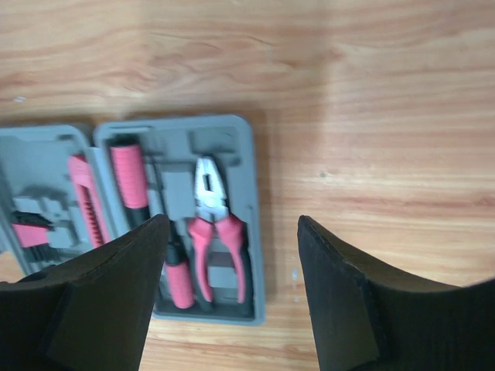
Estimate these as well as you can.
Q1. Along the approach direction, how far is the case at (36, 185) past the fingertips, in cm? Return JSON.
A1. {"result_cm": 10.1}

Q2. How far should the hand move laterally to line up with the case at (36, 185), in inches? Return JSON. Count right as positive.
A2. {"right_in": -7.6}

